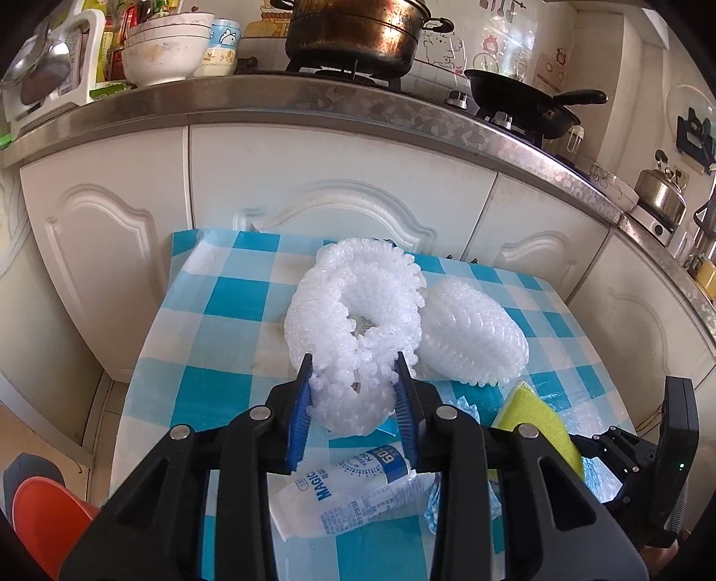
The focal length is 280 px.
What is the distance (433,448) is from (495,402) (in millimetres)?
197

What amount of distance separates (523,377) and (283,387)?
26.9 cm

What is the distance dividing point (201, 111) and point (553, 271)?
2.206ft

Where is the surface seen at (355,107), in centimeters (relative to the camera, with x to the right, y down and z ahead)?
(0.1, -18.9, 23.5)

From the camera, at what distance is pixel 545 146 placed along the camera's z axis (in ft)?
2.211

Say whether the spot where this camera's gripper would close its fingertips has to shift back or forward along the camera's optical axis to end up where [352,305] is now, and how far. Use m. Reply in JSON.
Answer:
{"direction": "forward", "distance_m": 0.021}

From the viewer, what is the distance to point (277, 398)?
0.090m

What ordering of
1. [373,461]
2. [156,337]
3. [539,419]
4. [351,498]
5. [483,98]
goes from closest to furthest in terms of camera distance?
[351,498]
[373,461]
[539,419]
[156,337]
[483,98]

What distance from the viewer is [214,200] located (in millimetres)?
302

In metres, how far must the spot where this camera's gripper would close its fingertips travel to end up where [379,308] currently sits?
0.034

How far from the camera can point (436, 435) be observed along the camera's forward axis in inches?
2.84

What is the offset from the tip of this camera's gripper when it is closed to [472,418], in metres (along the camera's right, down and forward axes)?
(0.037, 0.005, -0.058)

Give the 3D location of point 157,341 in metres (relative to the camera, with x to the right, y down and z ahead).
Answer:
(-0.168, 0.043, 0.187)

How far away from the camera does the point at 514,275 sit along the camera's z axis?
42.9 cm

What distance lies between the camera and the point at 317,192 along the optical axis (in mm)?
321

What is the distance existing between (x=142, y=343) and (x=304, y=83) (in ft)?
1.843

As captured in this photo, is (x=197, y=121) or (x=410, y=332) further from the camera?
(x=197, y=121)

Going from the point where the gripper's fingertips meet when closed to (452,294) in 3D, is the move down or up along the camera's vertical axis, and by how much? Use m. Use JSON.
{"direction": "up", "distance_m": 0.033}

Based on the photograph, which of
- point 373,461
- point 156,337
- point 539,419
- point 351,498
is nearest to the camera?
point 351,498

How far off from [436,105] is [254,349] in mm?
306

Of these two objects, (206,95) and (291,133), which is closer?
(206,95)

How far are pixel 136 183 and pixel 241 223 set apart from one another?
0.548 ft

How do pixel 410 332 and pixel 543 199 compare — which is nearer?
pixel 410 332

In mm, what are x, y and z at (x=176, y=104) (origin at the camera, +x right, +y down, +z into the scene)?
(-188, -200, 195)

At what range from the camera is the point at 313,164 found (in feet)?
0.973

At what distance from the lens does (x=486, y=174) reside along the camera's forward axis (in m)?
0.328

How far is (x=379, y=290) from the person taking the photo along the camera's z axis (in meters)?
0.149
